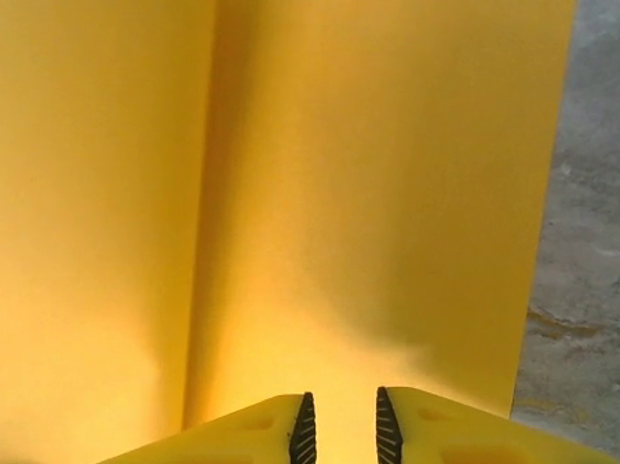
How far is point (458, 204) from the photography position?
0.086 metres

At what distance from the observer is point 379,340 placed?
0.338 feet

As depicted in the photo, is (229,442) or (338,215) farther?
(338,215)

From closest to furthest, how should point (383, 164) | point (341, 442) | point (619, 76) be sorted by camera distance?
point (619, 76), point (383, 164), point (341, 442)

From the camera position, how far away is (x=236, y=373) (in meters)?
0.121

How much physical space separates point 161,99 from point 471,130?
0.050m

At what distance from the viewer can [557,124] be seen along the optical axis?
7.4cm

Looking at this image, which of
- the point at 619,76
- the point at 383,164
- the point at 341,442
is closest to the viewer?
the point at 619,76

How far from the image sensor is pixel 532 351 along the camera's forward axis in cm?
8.9

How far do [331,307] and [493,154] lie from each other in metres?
0.044

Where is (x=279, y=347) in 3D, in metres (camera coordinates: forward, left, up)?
(0.114, 0.006, -0.024)

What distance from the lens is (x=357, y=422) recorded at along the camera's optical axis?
113 mm

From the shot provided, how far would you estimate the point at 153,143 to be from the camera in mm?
91

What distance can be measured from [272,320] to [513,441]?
56 millimetres

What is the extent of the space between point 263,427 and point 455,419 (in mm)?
27

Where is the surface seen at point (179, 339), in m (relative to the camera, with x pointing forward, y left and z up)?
(0.115, 0.027, -0.022)

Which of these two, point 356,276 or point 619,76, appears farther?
point 356,276

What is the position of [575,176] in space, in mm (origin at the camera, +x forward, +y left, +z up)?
(75, -38, 8)

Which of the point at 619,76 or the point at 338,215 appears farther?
the point at 338,215

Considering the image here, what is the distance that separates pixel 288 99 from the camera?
9.4 centimetres

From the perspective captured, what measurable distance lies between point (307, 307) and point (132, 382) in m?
0.038

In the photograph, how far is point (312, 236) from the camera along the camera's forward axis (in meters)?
0.102
